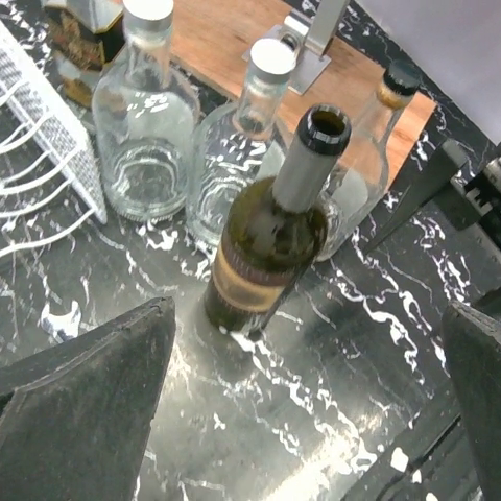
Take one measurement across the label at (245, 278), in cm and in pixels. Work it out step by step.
Actual size ≈ 5.9 cm
Edge pixels: (214, 262), (278, 296)
Apparent size = √((278 - 214)² + (296 - 262)²) = 72 px
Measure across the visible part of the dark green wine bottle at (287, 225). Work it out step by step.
Actual size ≈ 6.9 cm
Edge pixels: (243, 190), (319, 251)
Apparent size = √((319 - 243)² + (251 - 190)²) = 97 px
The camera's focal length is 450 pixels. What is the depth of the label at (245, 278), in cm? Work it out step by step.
Distance = focal length · actual size / apparent size = 450 · 5.9 / 72 = 36.9 cm
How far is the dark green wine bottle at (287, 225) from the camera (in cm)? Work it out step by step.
Distance = focal length · actual size / apparent size = 450 · 6.9 / 97 = 32.0 cm
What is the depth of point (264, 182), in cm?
31.5
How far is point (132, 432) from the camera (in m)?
0.115
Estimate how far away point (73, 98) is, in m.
0.478
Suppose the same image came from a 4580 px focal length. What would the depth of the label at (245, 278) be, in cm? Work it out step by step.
Distance = focal length · actual size / apparent size = 4580 · 5.9 / 72 = 375.3 cm
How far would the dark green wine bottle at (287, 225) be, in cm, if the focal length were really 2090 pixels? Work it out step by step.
Distance = focal length · actual size / apparent size = 2090 · 6.9 / 97 = 148.7 cm
